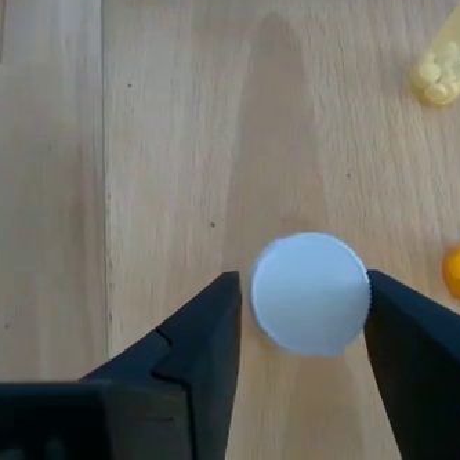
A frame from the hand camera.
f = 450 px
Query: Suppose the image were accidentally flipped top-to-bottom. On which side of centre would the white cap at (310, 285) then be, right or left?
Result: Right
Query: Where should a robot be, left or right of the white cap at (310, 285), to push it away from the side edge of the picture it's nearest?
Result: Right
